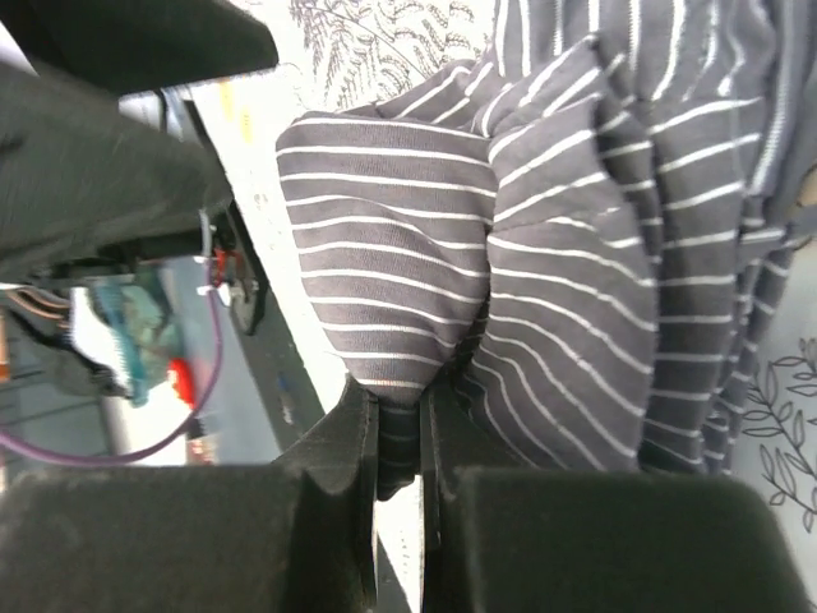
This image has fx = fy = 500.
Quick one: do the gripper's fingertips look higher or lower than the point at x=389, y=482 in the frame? higher
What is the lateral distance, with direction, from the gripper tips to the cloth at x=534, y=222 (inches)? right: 1.0
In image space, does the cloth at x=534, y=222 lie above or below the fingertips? above
